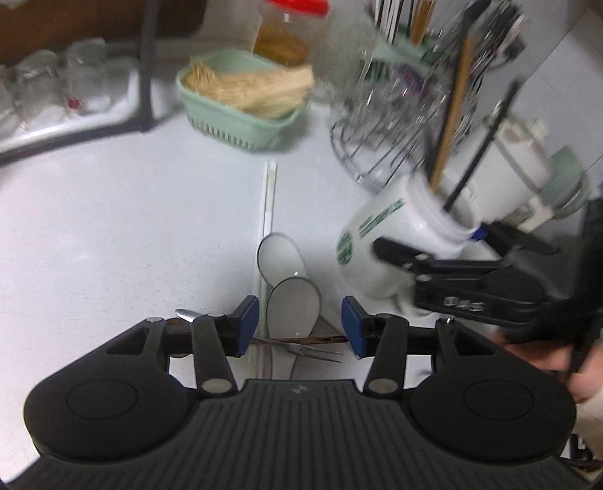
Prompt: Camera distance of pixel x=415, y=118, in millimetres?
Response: 366mm.

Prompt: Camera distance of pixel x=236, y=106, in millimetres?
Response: 269mm.

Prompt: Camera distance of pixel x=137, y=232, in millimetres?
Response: 216mm.

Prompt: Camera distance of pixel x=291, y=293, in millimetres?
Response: 247mm.

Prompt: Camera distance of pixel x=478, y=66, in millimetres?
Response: 428mm.

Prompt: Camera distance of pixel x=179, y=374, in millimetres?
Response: 177mm.

